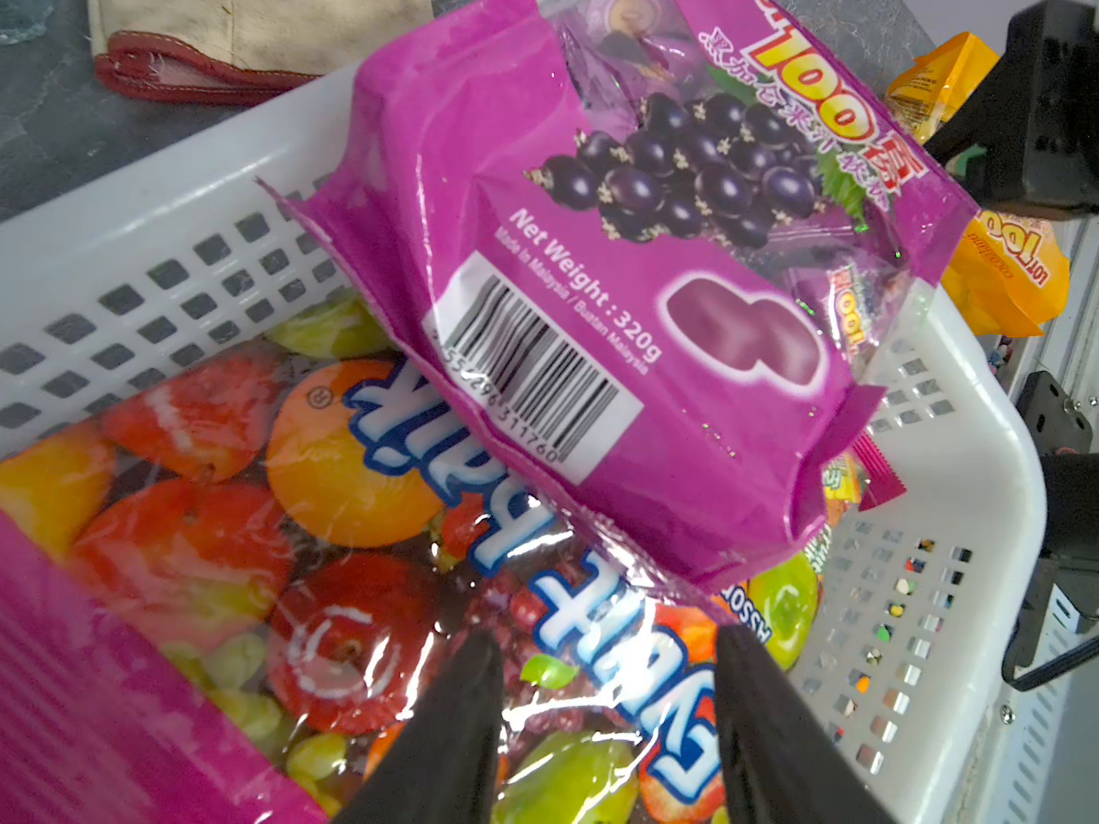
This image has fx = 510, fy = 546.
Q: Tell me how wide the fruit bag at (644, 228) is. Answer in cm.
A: Something like 12.9 cm.
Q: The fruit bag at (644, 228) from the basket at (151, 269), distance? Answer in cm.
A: About 11.4 cm.
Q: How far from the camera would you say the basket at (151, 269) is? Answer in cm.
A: Roughly 11.8 cm.
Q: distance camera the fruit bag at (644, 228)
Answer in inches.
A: It's roughly 4.6 in from the lens.
